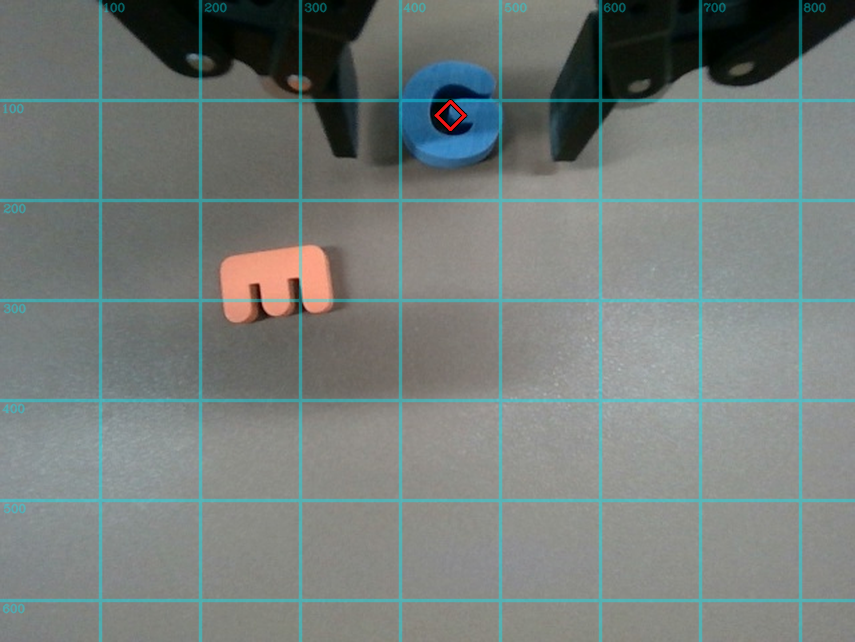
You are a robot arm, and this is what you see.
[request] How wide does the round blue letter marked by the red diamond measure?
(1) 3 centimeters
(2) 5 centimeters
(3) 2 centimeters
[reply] 1
